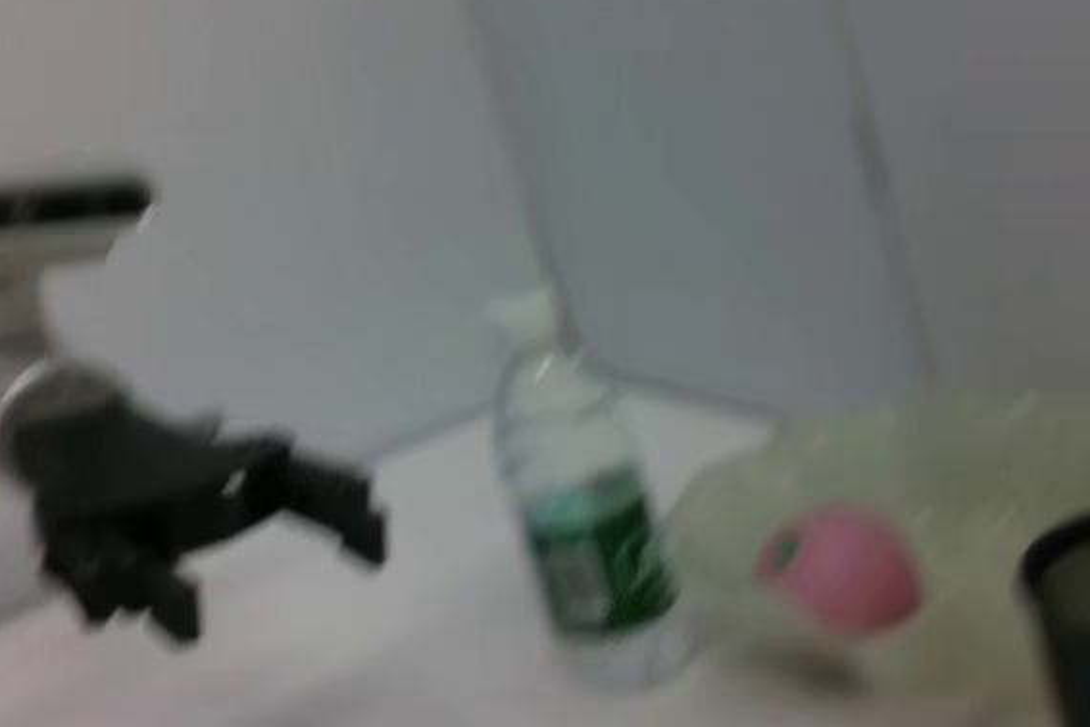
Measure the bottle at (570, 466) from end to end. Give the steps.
Physical size ≈ 17.5 cm
Opposite edges: (515, 297), (643, 686)
Size in pixels = √((643 - 515)² + (686 - 297)²) = 410 px
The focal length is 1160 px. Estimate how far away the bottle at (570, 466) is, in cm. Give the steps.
Distance from the camera = focal length · physical size / size in pixels = 1160 · 17.5 / 410 = 49.5 cm
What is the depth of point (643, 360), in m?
0.89
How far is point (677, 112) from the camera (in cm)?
73.3
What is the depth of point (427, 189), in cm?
92.9
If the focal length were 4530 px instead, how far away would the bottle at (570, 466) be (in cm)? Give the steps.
Distance from the camera = focal length · physical size / size in pixels = 4530 · 17.5 / 410 = 193.4 cm
